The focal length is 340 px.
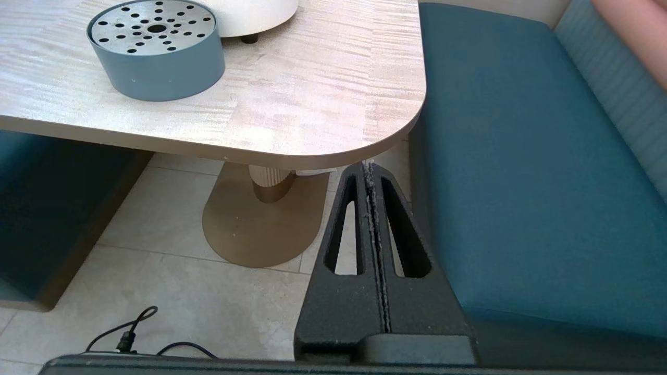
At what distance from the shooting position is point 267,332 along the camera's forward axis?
875 mm

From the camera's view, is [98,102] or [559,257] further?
[559,257]

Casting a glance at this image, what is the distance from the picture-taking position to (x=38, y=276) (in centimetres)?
79.9

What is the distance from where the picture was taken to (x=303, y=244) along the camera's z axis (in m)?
1.03

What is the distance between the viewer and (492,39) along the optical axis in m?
1.09

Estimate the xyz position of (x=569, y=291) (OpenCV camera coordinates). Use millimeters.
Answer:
(406, 177, 578)

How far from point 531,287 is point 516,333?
10.1 cm

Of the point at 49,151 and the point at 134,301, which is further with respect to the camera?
the point at 134,301

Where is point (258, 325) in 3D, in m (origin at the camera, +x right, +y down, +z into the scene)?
(-0.207, 0.360, 0.885)

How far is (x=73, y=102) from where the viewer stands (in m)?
0.34

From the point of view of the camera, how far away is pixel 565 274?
0.60 meters

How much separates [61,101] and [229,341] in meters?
0.71

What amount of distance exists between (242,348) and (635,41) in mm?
1259

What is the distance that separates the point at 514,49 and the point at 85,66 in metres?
1.14

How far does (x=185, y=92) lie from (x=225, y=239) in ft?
2.45

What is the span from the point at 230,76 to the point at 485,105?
716mm

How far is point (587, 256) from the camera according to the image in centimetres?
62.2

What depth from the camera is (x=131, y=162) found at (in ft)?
3.55

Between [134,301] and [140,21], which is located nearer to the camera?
[140,21]

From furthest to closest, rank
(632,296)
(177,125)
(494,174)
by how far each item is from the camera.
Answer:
(494,174)
(632,296)
(177,125)

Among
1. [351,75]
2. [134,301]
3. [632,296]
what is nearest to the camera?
[351,75]

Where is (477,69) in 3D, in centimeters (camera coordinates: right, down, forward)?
(41.7, -35.7, 98.2)

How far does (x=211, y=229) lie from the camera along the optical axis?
1.05 metres
